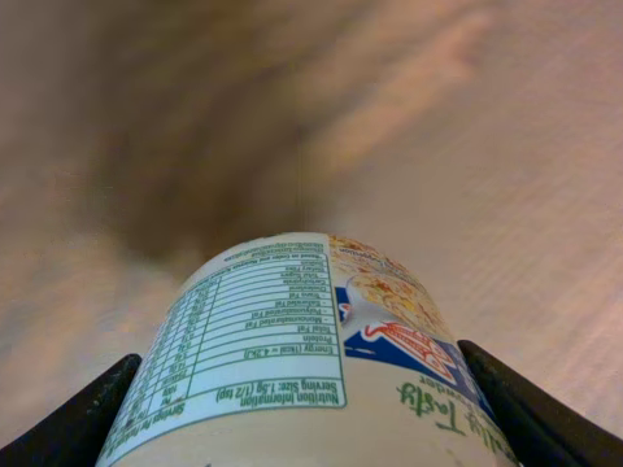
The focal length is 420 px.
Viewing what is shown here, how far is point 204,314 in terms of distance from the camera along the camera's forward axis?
7.8cm

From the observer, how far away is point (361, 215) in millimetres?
160

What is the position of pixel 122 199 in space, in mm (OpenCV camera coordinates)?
(-65, -12, 141)

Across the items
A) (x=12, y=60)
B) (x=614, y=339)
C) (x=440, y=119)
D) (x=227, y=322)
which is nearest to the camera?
(x=227, y=322)

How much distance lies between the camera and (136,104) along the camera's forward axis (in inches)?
5.50

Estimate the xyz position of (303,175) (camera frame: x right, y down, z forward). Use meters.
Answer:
(-0.003, -0.021, 0.154)

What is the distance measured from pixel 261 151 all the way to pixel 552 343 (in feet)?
0.480

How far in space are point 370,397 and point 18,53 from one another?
149 mm

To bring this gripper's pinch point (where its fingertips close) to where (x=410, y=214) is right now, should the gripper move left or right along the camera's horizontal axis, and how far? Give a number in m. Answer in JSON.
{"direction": "right", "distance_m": 0.043}

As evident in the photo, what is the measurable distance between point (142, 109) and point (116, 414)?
10.5 centimetres

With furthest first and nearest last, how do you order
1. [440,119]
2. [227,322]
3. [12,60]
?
[440,119], [12,60], [227,322]

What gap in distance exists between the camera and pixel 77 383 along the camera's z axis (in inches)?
5.55

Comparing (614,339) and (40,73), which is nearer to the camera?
(40,73)

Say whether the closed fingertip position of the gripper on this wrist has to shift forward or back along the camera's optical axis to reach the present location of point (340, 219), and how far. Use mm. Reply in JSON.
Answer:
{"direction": "forward", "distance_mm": 63}

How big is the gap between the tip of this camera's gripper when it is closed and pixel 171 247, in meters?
0.073

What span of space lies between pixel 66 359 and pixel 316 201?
0.103m

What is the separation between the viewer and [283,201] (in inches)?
6.03

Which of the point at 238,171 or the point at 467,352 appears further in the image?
the point at 238,171

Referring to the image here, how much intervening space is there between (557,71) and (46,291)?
211 mm

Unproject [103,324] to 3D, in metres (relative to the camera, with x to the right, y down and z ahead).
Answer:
(-0.072, 0.032, 0.142)

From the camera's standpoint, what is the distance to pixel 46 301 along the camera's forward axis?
13.7 centimetres

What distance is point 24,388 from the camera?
0.137 meters

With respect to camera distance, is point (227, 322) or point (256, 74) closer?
point (227, 322)

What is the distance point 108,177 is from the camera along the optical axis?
0.139 meters

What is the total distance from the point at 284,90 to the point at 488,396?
0.385 feet

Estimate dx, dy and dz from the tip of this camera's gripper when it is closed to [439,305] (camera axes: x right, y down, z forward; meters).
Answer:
(0.056, -0.006, 0.075)

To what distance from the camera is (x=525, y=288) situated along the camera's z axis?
0.586 feet
